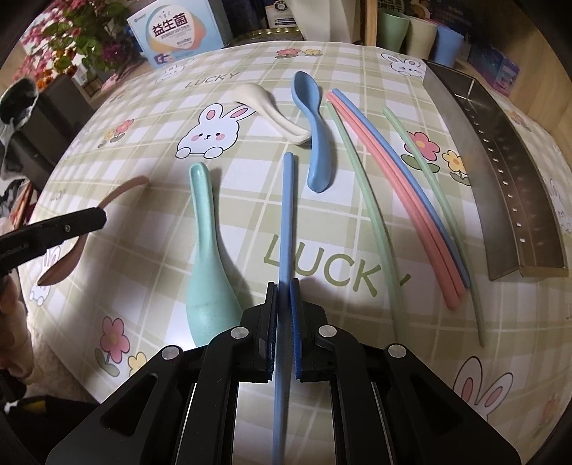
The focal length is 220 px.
Who is nearer to the camera, the surface at (349, 421) or the surface at (320, 94)? Return JSON.
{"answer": "surface at (349, 421)"}
By how much does the camera's distance to the surface at (284, 255) exceed its distance to the surface at (254, 381)? Give it in centimeters. Return JSON.
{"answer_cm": 7.3}
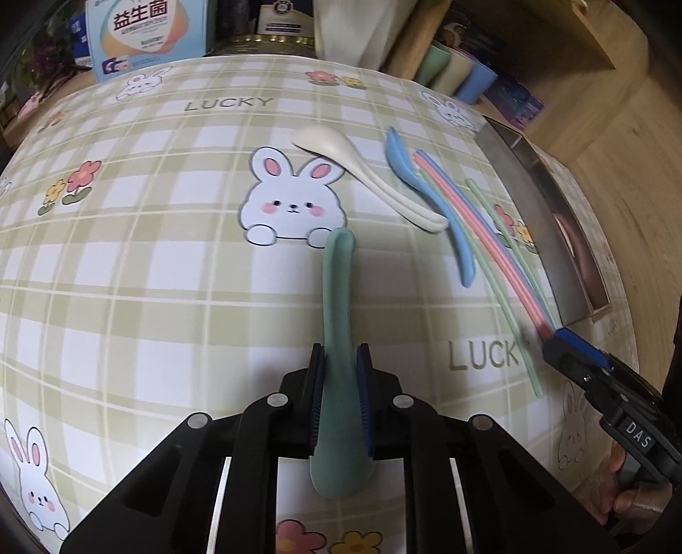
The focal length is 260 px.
Who is nearer to the camera, the surface at (256, 353) or the surface at (499, 169)? Return JSON.
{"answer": "surface at (256, 353)"}
By how much does the camera's distance to the surface at (256, 226) exceed its distance to the surface at (362, 389)? Give it in centimeters. Return JSON.
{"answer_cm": 6.6}
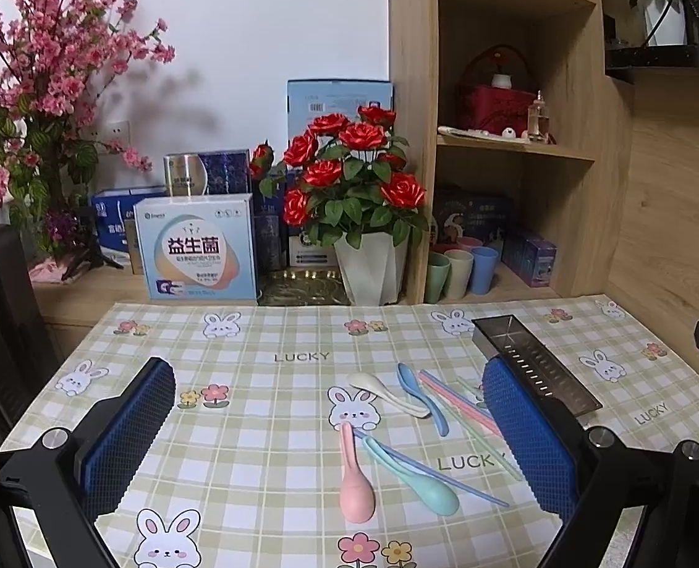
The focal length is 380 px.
Who is nearer to the camera, the surface at (183, 433) or the surface at (143, 159)? Return JSON.
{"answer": "surface at (183, 433)"}
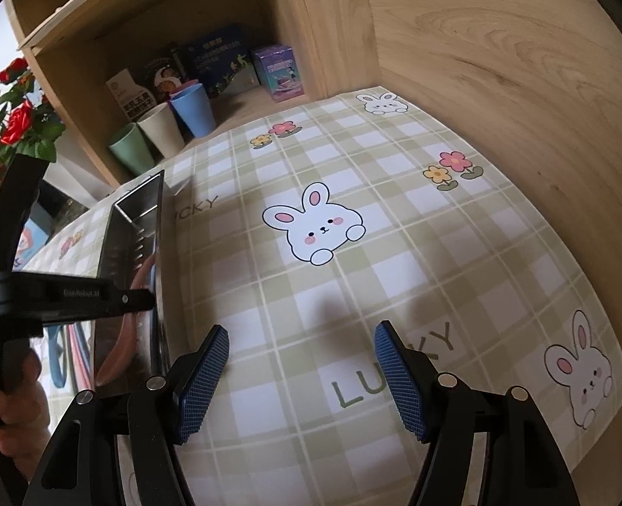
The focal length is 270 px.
Who is nearer to the camera, the surface at (103, 187) or the surface at (292, 131)? Return JSON.
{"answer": "surface at (292, 131)"}
